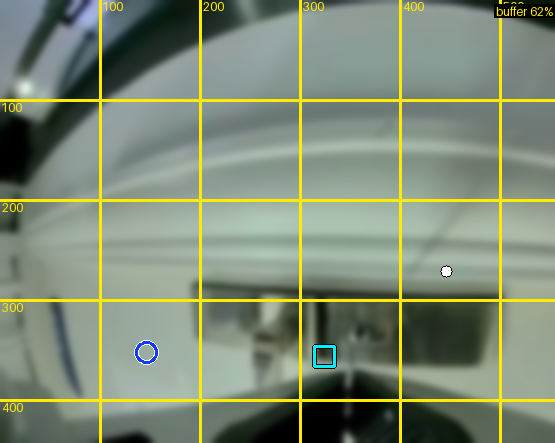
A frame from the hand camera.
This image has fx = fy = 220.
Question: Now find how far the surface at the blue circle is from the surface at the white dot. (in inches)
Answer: 16.7 inches

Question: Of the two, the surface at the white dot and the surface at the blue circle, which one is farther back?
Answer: the surface at the blue circle

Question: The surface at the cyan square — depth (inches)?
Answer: 7.2 inches

